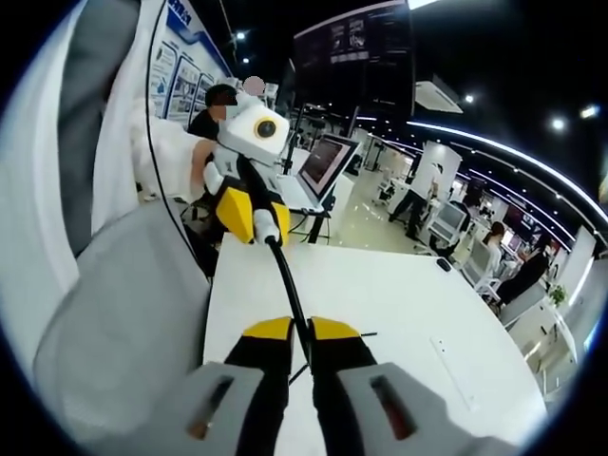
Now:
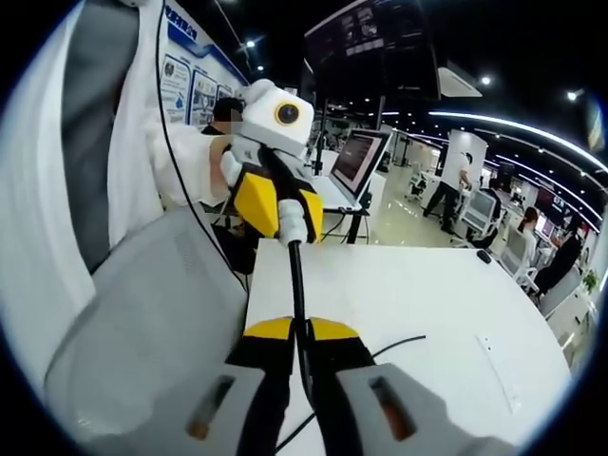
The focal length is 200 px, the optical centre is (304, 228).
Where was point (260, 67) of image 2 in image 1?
[246, 60]
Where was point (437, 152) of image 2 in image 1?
[410, 160]
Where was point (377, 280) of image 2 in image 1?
[335, 280]
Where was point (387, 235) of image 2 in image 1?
[350, 236]
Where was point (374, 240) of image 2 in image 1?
[338, 241]
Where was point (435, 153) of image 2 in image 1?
[408, 161]
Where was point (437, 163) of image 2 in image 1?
[408, 171]
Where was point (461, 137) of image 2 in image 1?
[435, 148]
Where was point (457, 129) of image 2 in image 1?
[433, 141]
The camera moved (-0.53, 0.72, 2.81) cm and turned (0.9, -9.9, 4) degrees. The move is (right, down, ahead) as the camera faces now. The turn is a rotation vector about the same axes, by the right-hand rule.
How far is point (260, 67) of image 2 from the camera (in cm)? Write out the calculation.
In image 1: (246, 60)
Lens distortion: too large to triangulate
Depth by eye ≈ 327.7 cm
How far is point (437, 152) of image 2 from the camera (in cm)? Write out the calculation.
In image 1: (410, 160)
Lens distortion: too large to triangulate
Depth by eye ≈ 433.2 cm
